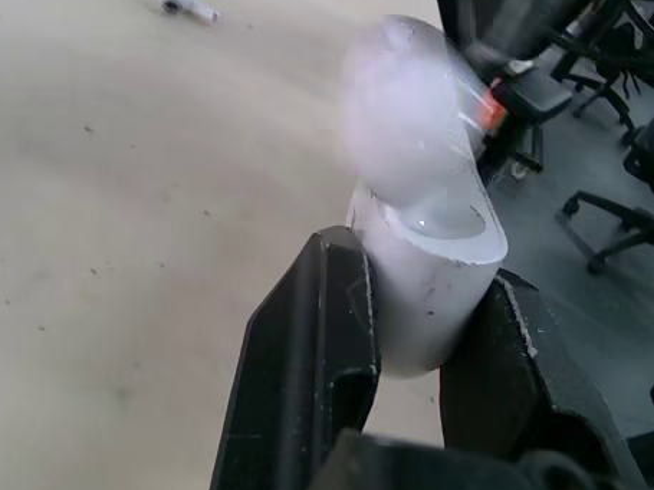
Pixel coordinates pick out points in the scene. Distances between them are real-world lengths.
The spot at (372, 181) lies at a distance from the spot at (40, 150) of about 177mm.
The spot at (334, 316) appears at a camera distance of 66mm.
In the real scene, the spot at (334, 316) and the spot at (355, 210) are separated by 22mm, point to point.
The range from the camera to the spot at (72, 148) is 218mm.
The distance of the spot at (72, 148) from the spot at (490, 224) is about 187mm.
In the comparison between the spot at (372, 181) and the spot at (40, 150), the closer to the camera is the spot at (372, 181).
